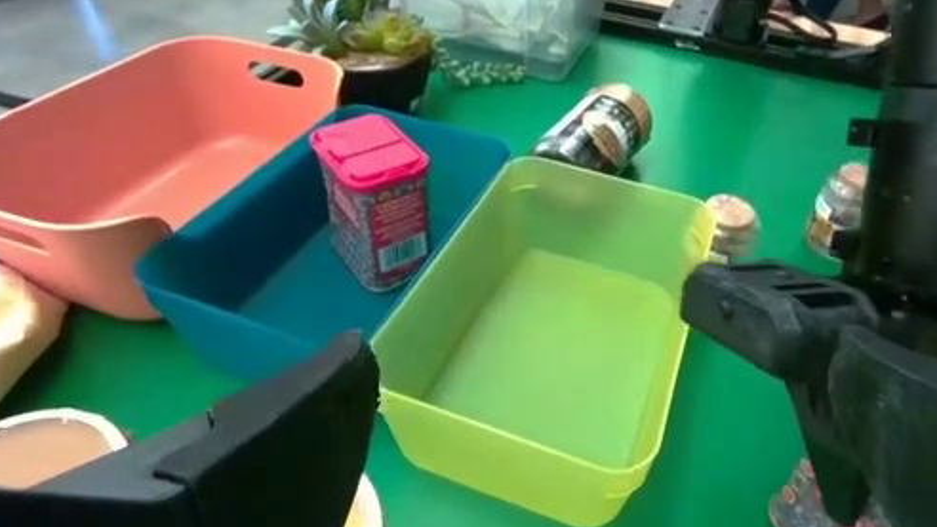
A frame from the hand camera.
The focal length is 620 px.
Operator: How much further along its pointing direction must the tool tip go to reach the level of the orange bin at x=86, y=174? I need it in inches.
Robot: 11.2 in.
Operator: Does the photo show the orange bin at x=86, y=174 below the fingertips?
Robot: No.
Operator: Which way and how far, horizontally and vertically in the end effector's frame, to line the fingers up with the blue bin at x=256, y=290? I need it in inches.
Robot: Left by 7.2 in / down by 3.5 in.
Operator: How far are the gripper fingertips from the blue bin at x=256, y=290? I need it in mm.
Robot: 314 mm.
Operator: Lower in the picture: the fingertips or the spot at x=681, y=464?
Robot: The spot at x=681, y=464.
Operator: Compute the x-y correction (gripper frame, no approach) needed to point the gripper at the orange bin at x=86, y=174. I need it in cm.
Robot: Left by 30.3 cm / down by 2.8 cm.
